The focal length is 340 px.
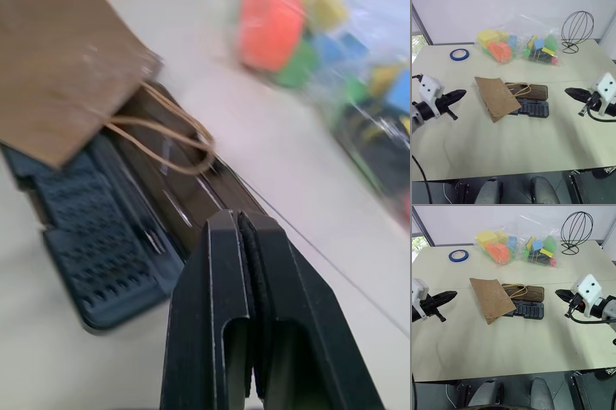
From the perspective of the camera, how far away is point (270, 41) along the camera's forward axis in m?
0.372

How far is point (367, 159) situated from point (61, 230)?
309 millimetres

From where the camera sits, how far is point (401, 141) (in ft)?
1.148

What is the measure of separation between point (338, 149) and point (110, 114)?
0.276 metres

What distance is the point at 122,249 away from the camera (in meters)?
0.221

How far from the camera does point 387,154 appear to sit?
35.3cm

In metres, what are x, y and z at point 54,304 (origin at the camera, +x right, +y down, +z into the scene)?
(-0.093, 0.061, 0.202)

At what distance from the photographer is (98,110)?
0.836ft

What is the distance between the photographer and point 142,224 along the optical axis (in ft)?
0.768

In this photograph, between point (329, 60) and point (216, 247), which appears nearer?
point (216, 247)

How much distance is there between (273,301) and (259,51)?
0.376 metres

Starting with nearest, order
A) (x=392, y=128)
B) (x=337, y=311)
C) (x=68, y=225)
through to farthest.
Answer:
(x=337, y=311)
(x=68, y=225)
(x=392, y=128)

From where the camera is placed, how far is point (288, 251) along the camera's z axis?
7.3cm

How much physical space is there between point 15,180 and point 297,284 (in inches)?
8.71

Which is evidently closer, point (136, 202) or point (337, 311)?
point (337, 311)

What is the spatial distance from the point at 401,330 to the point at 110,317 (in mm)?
259

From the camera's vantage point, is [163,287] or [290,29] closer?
[163,287]

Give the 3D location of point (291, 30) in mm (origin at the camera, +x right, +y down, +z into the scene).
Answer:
(93, -188, 364)

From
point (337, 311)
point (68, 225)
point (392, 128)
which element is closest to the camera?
point (337, 311)

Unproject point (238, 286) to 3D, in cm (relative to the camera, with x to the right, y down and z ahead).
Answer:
(0.6, 1.5, 6.5)

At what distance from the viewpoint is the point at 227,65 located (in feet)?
1.418

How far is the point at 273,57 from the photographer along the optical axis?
1.264ft

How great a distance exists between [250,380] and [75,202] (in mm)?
189
